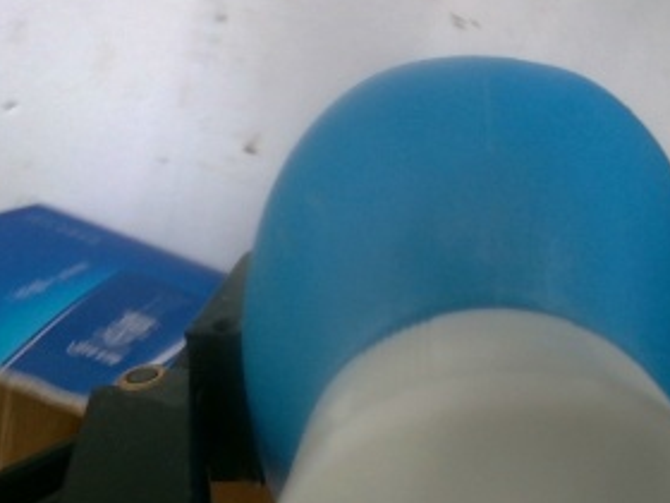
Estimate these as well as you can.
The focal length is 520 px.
The range from the camera to the point at (472, 367) is 2.3 inches.
Judging by eye, the point at (259, 374) is 3.4 inches from the camera.
From the camera's viewpoint, the closer of the point at (551, 171) and the point at (149, 137) is the point at (551, 171).
The distance separating the point at (472, 367) and the point at (551, 171) is roughly 1.3 inches.
Of the point at (623, 1) and the point at (515, 279), the one farther from the camera is the point at (623, 1).
